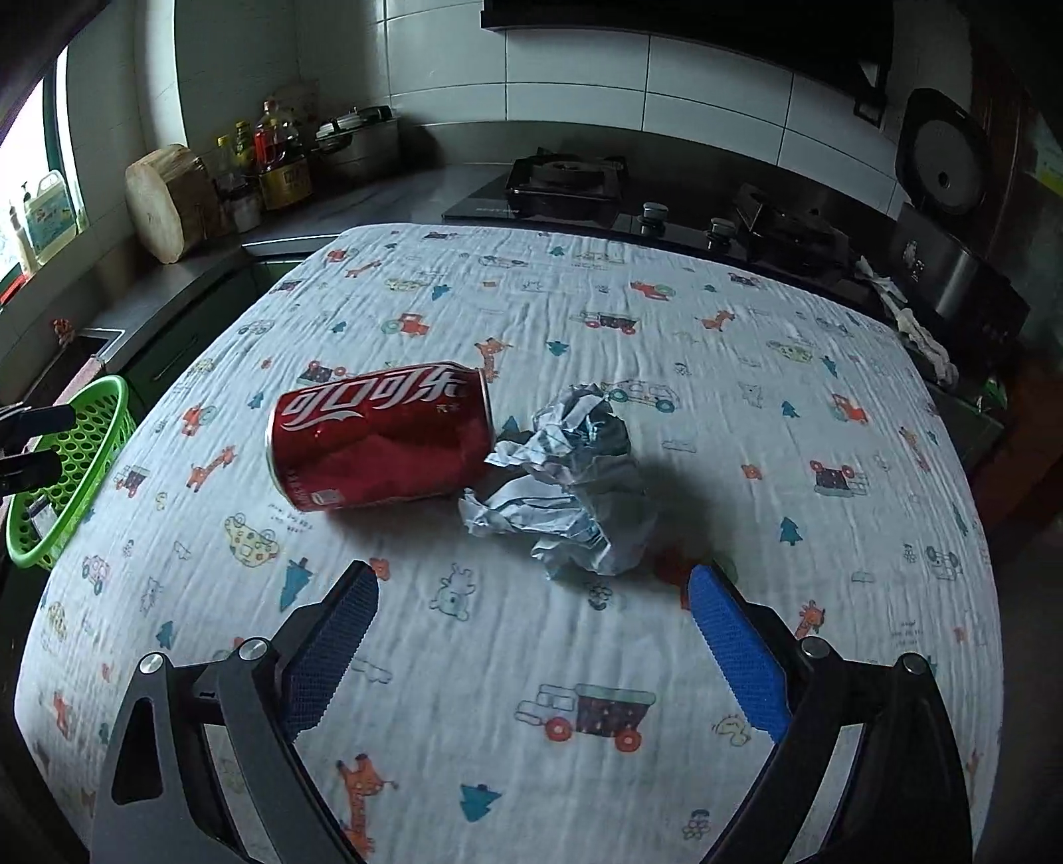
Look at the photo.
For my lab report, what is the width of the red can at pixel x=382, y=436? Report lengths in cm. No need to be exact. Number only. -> 6
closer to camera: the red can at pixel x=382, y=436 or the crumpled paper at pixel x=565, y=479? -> crumpled paper
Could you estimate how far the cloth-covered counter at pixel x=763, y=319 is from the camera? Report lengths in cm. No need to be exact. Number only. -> 34
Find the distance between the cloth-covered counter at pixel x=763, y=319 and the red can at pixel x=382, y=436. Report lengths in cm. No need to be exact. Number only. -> 36
